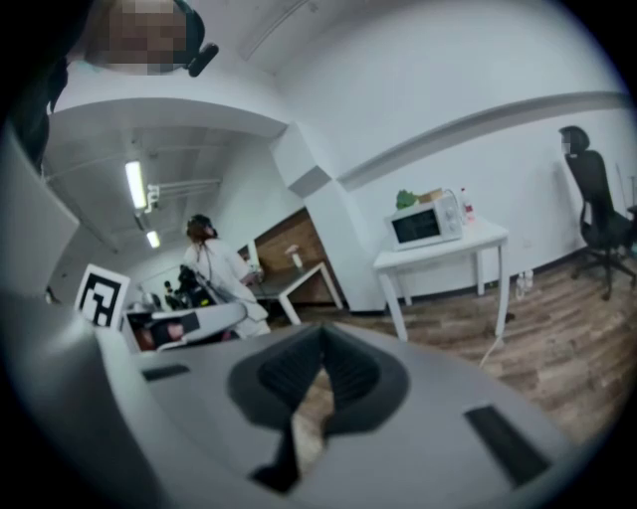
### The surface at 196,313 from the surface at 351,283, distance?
About 1.53 m.

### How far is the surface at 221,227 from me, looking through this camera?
About 2.99 m.

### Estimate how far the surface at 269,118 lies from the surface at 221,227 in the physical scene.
About 2.77 m.

